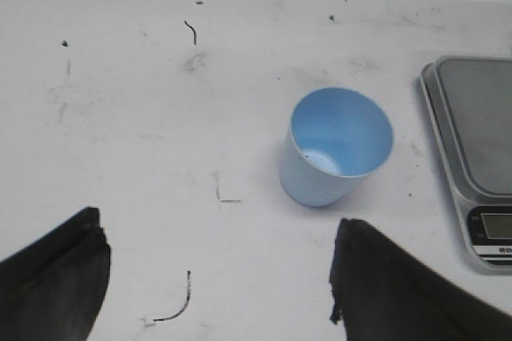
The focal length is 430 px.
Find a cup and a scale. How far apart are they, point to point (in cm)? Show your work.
Cup: pixel (338, 141), depth ≈ 37.1 cm
Scale: pixel (468, 91), depth ≈ 39.2 cm
Offset across the image ≈ 12.9 cm
Depth offset = 39.2 − 37.1 = 2.1 cm
Distance = √(offset across the image² + depth offset²) = √(12.9² + 2.1²) = 13.1 cm
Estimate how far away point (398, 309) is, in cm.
8.3
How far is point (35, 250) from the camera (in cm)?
8.6
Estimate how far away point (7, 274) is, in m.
0.076
